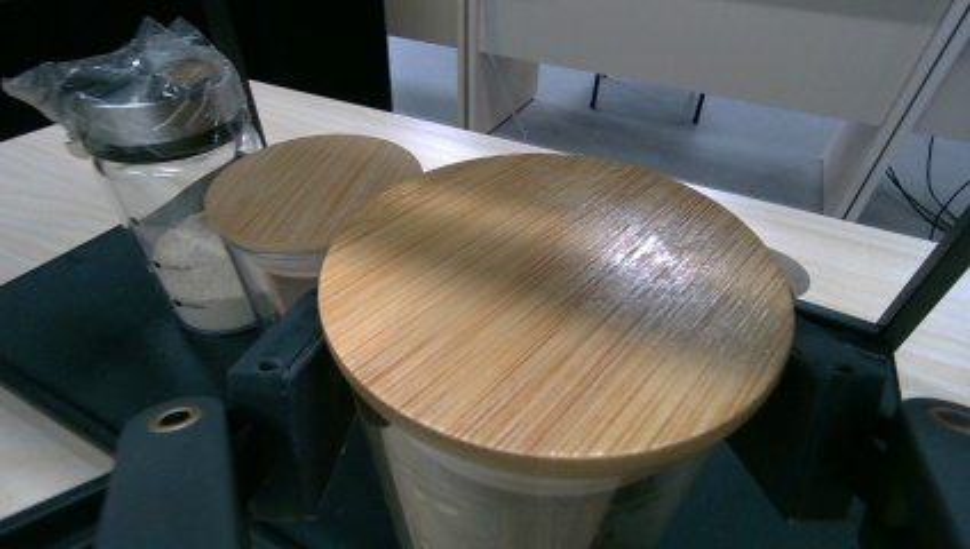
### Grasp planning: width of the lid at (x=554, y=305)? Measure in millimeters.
About 54 mm.

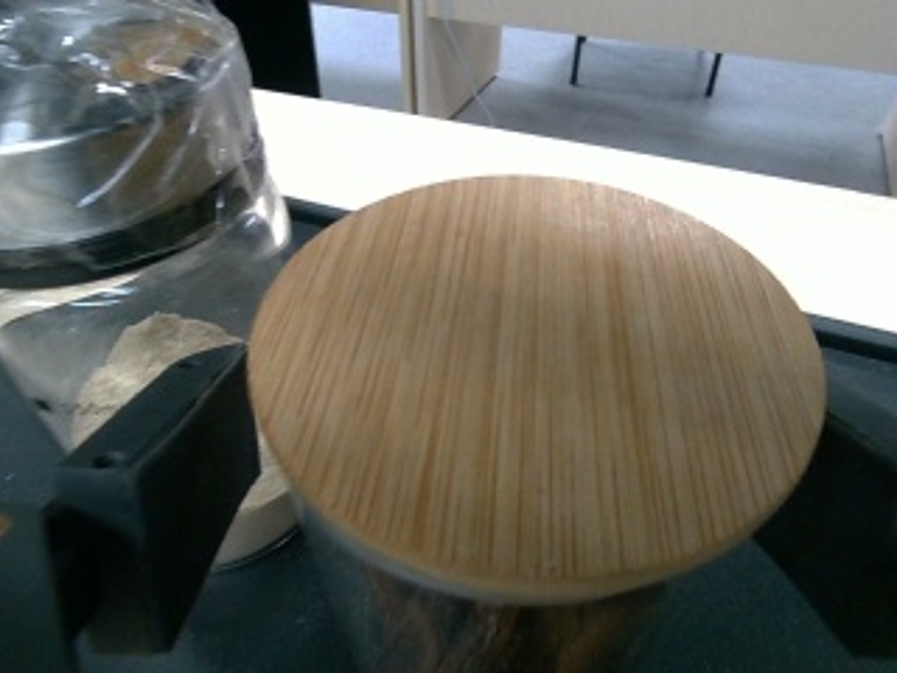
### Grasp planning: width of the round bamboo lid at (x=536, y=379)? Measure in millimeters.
About 56 mm.

